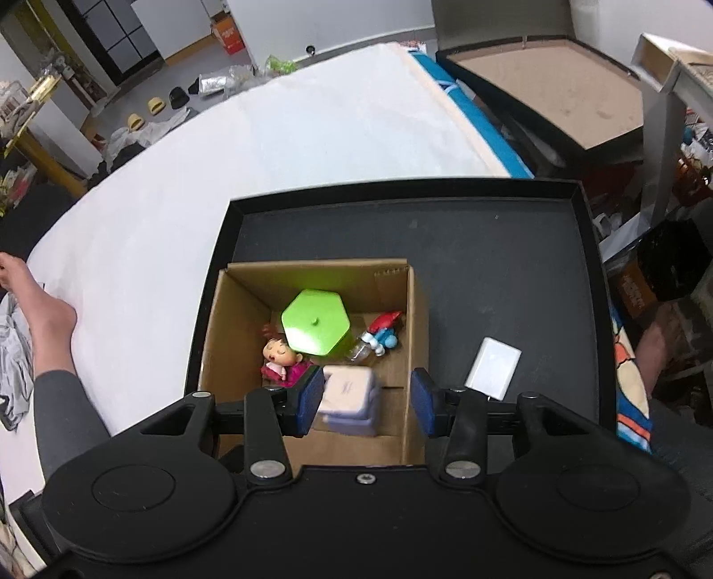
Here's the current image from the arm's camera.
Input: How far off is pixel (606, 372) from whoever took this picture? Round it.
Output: around 24 centimetres
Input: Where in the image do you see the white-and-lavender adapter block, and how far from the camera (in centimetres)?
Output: (350, 397), 24 centimetres
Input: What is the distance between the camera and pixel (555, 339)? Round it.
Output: around 27 centimetres
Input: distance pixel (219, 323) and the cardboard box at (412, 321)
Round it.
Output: around 15 centimetres
